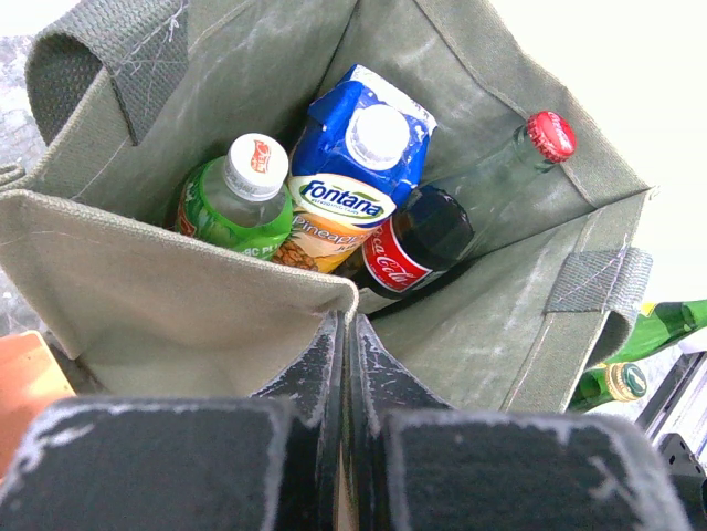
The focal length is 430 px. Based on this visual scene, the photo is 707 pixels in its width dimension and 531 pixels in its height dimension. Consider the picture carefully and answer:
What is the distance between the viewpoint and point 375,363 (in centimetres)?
10.3

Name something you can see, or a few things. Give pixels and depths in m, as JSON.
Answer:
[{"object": "cola bottle", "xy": [425, 237], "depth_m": 0.283}, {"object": "blue Fontana carton", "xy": [356, 178], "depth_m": 0.242}, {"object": "green bottle", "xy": [234, 198], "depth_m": 0.219}]

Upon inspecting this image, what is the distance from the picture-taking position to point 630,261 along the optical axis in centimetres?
19.4

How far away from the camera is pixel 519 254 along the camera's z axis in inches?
10.73

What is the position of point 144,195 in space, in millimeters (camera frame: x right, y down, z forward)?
(-101, -35, 208)

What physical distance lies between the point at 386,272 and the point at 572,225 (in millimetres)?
126

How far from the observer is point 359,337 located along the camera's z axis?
122 mm

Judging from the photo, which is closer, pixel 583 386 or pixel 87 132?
pixel 87 132

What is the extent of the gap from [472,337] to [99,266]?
191 millimetres

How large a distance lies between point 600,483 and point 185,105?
204 mm

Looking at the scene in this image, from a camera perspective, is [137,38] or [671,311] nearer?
[137,38]

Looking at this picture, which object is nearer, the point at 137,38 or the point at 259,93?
the point at 137,38

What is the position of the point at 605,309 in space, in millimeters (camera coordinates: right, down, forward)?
(109, 17, 184)

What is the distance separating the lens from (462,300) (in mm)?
294

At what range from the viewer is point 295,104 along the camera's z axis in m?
0.310

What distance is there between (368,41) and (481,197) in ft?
0.396

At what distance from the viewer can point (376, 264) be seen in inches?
12.53

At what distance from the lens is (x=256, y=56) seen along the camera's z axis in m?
0.222
